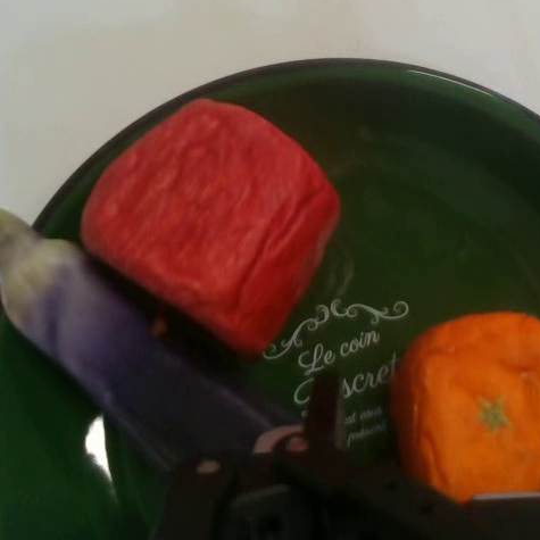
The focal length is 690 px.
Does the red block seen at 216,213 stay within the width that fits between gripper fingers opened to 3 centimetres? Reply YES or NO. NO
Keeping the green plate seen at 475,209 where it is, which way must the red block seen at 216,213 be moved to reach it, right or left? right
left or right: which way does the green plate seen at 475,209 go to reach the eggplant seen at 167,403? left
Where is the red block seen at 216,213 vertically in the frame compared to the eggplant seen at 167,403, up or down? up
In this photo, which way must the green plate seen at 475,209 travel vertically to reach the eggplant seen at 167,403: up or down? down
